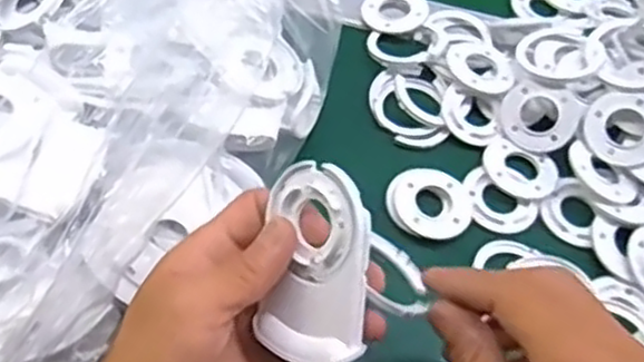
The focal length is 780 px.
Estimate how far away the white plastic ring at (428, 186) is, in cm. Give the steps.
Edge pixels: (385, 203), (473, 203)
True span: about 5.1 cm
Span in pixels = 473 - 385 = 88 px
Depth = focal length * true span / span in pixels = 780 * 5.1 / 88 = 45.2 cm
